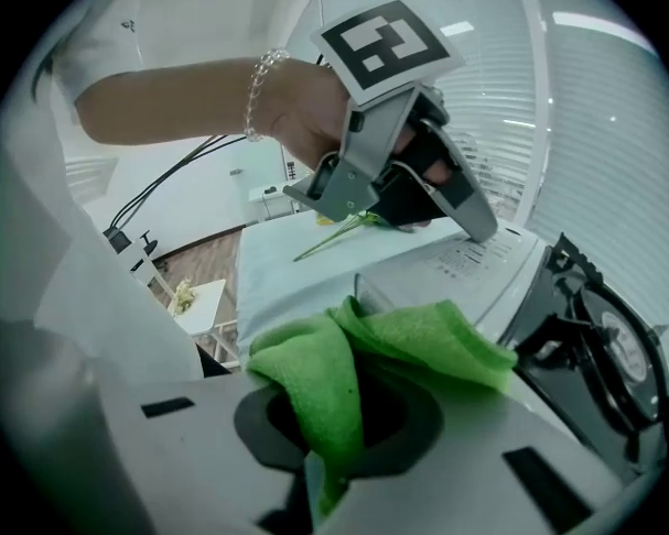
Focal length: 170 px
### Can you tell how far the spot at [463, 313] is from the camera? Give it in m.
0.070

### Say the depth of the spot at [427, 232]. Give it in m.
0.330

### What's the range from the camera to the spot at [314, 294]? Give it in m.
0.208

